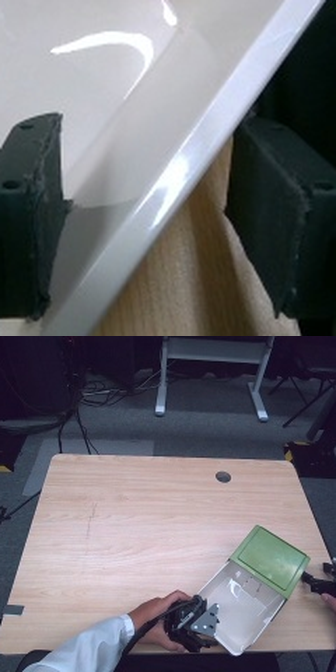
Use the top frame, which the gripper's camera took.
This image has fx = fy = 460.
quick q: the spot at pixel column 324, row 211 under 100 mm from the cam? Yes or no?
yes
Can you tell how far the spot at pixel column 211, row 246 is from the camera in mm? Number only.
134
I want the one farther from the camera, the spot at pixel column 326, row 240 or the spot at pixel column 139, row 293.
spot at pixel column 139, row 293
The spot at pixel column 221, row 255 or the spot at pixel column 0, row 41: which one is farther away from the camera?
spot at pixel column 0, row 41
what depth is the spot at pixel column 250, row 271 at
(in mm) Number only.
132
